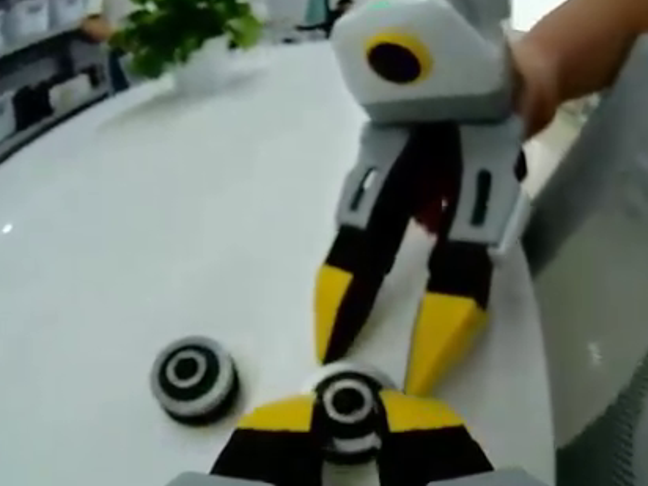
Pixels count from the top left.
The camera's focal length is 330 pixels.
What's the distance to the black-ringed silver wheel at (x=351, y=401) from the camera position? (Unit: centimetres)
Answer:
about 12.7 centimeters
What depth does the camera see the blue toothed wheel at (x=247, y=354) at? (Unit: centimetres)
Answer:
I don't see any blue toothed wheel in this image.
